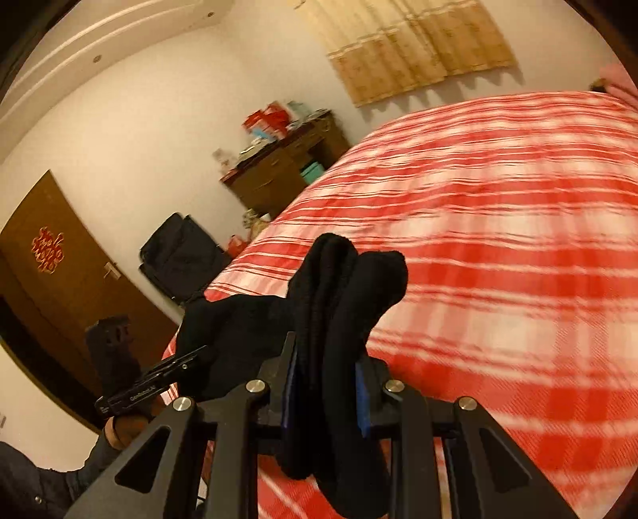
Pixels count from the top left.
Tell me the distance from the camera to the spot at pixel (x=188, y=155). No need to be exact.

185 cm

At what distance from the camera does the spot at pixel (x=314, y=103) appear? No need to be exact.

219 cm

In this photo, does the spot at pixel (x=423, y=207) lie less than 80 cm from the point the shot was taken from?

yep

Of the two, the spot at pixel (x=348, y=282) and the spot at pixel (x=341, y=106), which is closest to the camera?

the spot at pixel (x=348, y=282)

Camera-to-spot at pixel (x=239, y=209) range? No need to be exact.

226 cm

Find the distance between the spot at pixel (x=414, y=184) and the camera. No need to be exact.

47 cm

